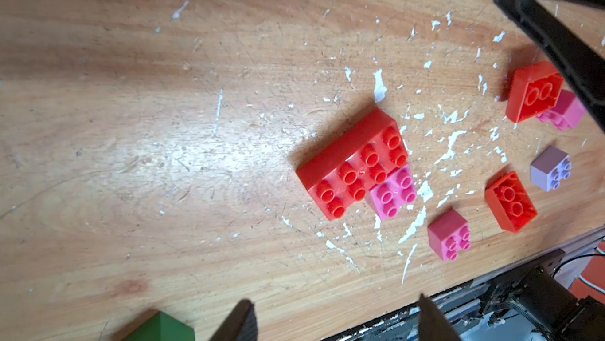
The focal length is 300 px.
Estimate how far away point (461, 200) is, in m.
0.28
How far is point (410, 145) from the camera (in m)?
0.22
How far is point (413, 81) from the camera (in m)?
0.19
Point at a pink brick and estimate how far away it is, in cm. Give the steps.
Pixel: (393, 194)
Edge pixels: (375, 210), (412, 178)
Size in the image = sqrt((412 - 375)^2 + (210 - 178)^2) = 49 px
True size ≈ 3.2 cm
Distance = focal length * true size / size in the image = 300 * 3.2 / 49 = 19.6 cm
